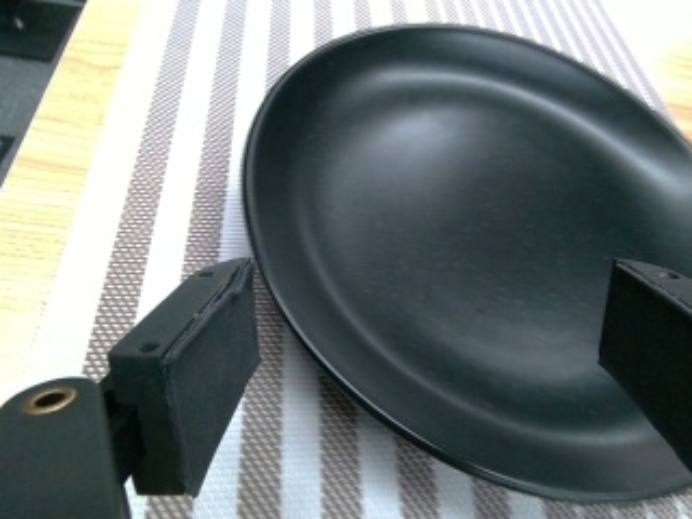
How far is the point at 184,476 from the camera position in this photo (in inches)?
2.78

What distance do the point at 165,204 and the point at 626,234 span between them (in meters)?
0.189

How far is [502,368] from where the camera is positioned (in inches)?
6.02

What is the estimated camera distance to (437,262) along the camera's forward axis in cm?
17.5

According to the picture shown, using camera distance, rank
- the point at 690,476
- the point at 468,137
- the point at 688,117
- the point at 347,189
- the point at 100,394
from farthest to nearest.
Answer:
the point at 688,117 → the point at 468,137 → the point at 347,189 → the point at 690,476 → the point at 100,394

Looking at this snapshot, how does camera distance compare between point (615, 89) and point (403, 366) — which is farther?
point (615, 89)

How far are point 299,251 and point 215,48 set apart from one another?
0.423 ft

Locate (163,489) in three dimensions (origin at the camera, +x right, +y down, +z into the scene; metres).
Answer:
(-0.026, 0.034, 0.071)

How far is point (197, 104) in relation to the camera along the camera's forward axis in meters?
0.204

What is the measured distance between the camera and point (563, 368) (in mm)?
156

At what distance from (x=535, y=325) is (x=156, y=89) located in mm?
181

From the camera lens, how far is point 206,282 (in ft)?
0.287

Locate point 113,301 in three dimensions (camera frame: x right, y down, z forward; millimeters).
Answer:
(-72, 13, 153)

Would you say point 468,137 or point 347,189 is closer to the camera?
point 347,189

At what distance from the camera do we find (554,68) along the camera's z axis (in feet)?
0.740

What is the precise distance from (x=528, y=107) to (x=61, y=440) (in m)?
0.230

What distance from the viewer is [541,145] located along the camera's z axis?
216mm

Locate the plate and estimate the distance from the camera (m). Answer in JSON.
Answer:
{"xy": [491, 249], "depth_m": 0.182}
